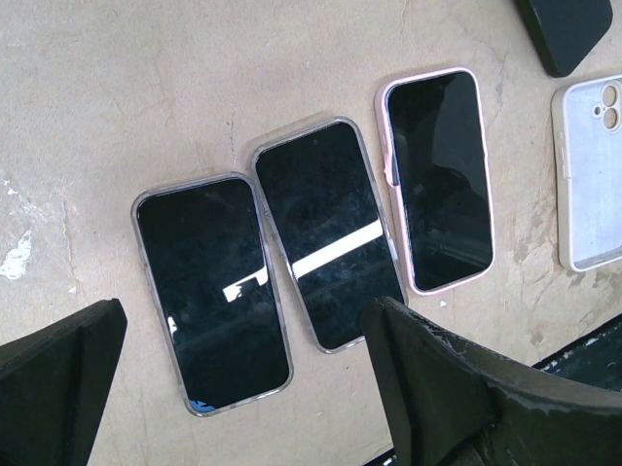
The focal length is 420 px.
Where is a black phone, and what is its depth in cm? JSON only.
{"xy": [426, 103], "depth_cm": 27.8}
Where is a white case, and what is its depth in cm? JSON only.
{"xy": [596, 149], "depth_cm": 33.5}
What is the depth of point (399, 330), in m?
0.118
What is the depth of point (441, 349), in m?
0.094
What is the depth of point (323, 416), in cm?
30.8
